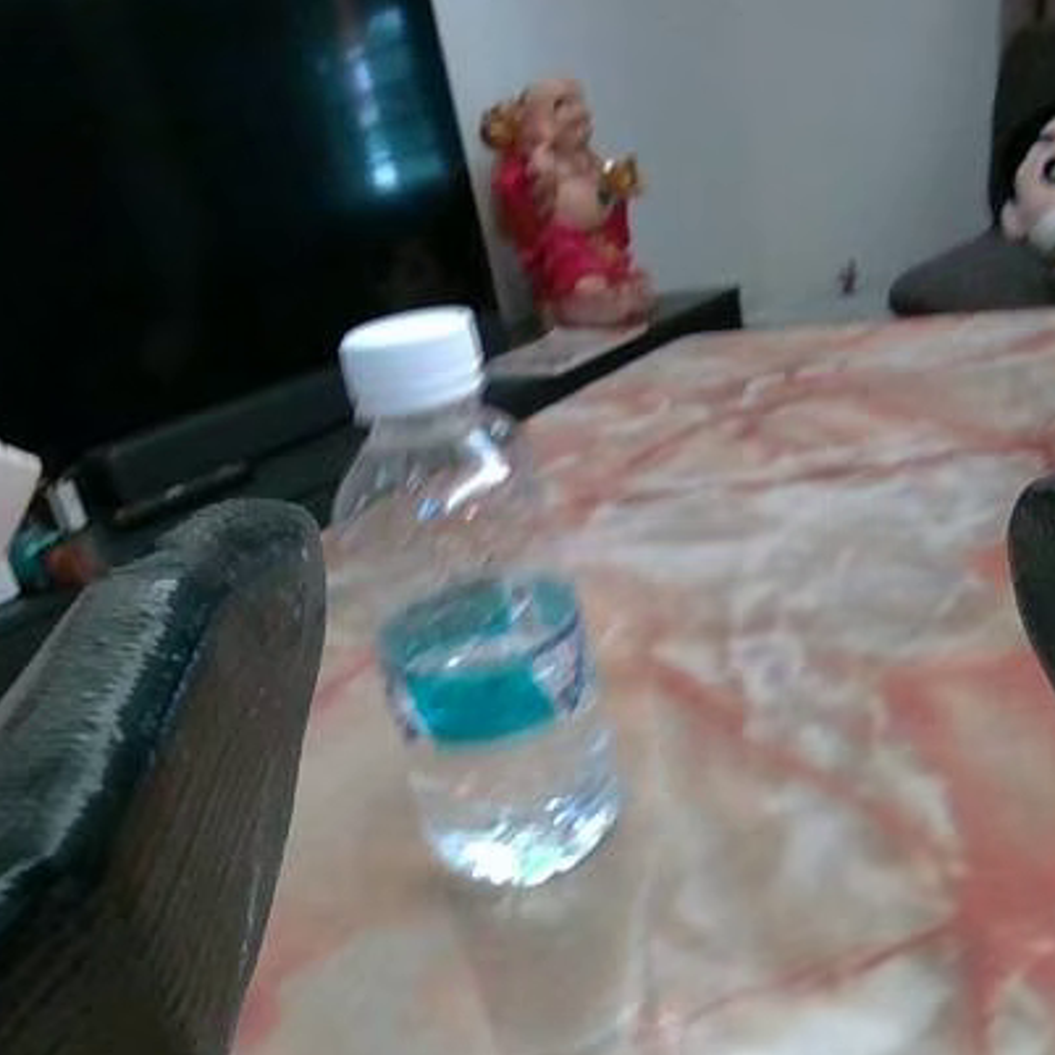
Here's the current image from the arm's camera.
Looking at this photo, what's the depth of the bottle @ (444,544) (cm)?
23.8 cm, roughly.

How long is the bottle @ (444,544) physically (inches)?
5.5 in.

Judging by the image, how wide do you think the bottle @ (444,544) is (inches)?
My estimate is 1.8 in.

